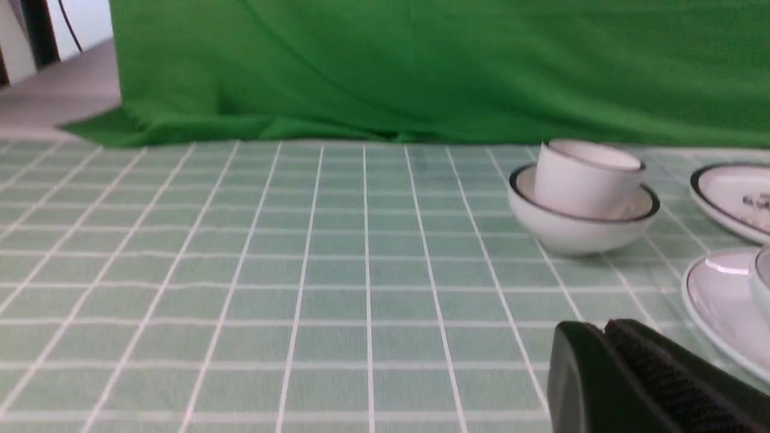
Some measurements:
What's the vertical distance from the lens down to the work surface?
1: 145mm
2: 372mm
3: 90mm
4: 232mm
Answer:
4
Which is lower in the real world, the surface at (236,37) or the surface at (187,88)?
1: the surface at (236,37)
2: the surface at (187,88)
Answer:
2
